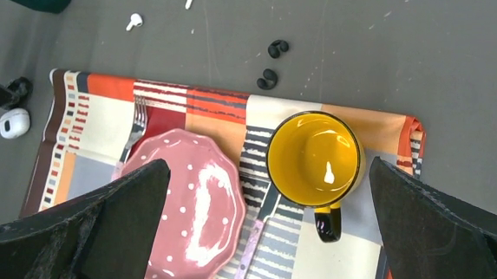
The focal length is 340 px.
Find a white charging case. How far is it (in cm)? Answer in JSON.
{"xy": [14, 121], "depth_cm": 55.1}
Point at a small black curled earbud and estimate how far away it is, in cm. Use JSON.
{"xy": [266, 82], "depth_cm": 43.0}
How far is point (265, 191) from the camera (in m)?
0.406
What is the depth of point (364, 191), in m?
0.368
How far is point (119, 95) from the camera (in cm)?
50.1
